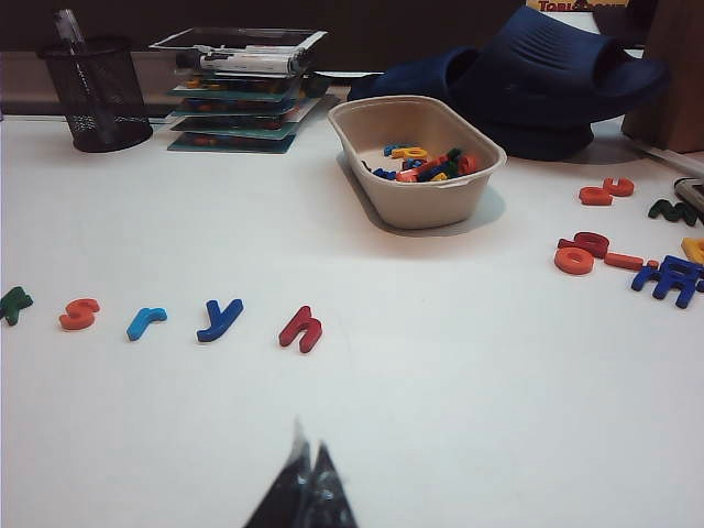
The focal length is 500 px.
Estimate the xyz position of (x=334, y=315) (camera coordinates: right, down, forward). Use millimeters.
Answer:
(-15, 33, 313)

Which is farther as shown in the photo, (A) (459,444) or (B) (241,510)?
(A) (459,444)

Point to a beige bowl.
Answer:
(417, 160)

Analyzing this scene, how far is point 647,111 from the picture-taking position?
48.4 cm

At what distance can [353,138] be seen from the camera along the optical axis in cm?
49.4

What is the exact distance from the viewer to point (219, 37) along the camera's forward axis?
60.2cm

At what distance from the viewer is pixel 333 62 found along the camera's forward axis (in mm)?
660

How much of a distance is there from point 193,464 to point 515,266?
0.774 feet

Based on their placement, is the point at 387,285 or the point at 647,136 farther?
the point at 647,136

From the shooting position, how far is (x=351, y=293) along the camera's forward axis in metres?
0.329

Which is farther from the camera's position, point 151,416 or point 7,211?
point 7,211

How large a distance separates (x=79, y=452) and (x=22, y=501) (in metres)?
0.029

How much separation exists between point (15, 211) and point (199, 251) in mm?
190

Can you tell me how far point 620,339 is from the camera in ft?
0.944

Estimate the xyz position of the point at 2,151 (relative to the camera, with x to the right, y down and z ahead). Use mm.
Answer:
(-389, -122, 548)

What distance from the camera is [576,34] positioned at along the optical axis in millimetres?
454

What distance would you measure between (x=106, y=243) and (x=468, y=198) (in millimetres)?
278

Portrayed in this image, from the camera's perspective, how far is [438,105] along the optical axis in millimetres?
475
